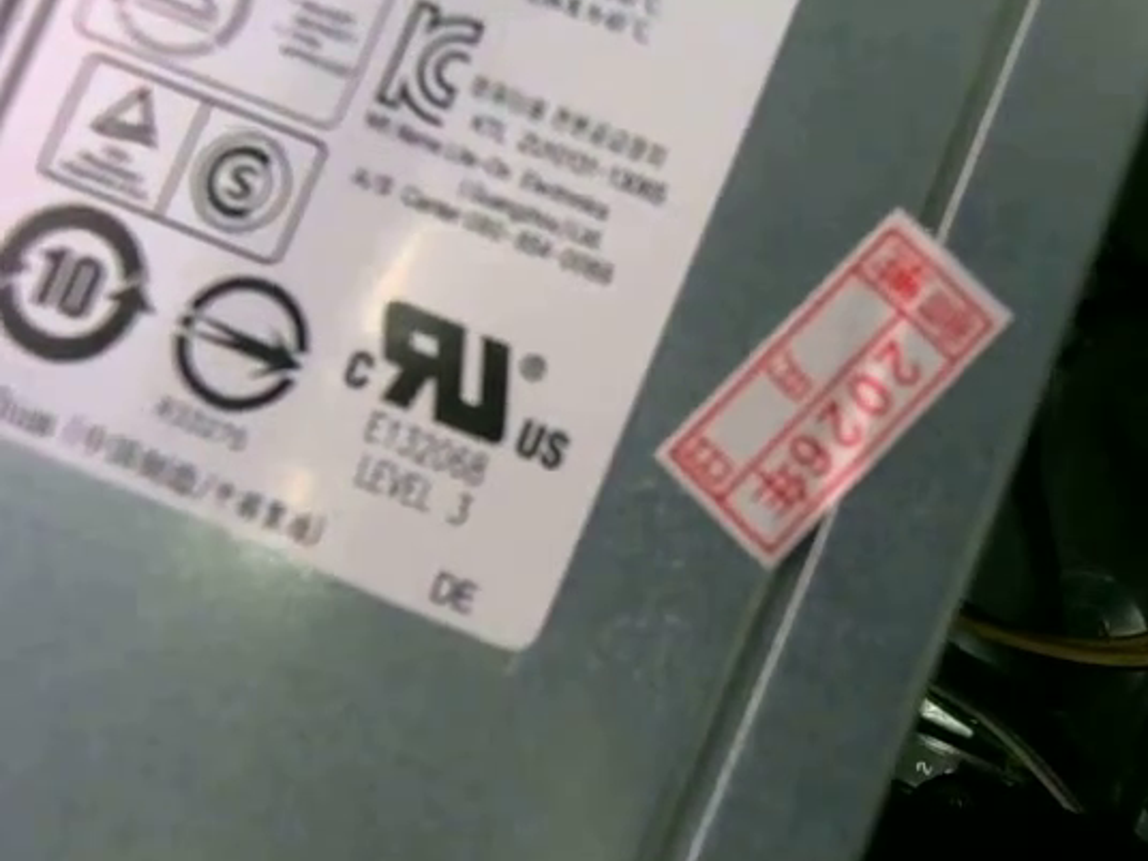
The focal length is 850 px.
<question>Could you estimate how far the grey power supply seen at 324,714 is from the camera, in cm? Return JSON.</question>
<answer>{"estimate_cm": 3.5}</answer>
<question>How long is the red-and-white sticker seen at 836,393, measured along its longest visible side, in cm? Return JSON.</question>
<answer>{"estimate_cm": 1.5}</answer>
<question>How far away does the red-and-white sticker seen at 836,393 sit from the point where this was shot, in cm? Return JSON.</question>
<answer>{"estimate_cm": 3.6}</answer>
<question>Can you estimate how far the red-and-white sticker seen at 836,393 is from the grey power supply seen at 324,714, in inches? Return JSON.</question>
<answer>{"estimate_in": 1.0}</answer>
